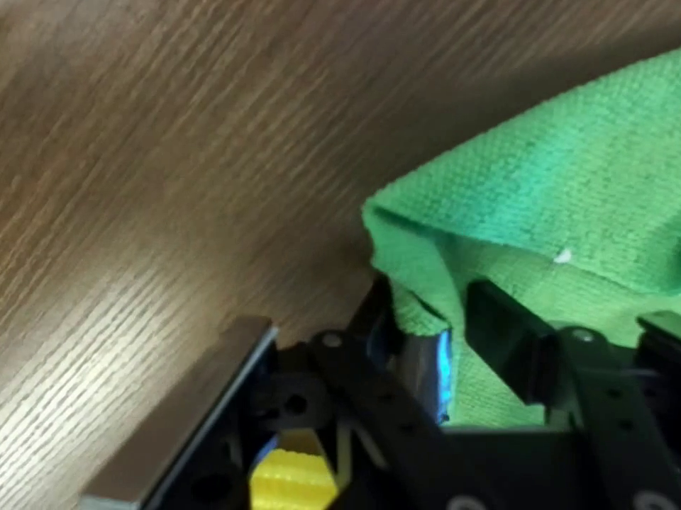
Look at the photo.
the point at (613, 147) depth from viewpoint:
137 mm
farther of the point at (427, 460) and the point at (637, 158):
the point at (637, 158)
viewer distance to the point at (357, 60):
133 mm
camera range to the point at (296, 156):
144 mm
depth at the point at (501, 352):
120 mm
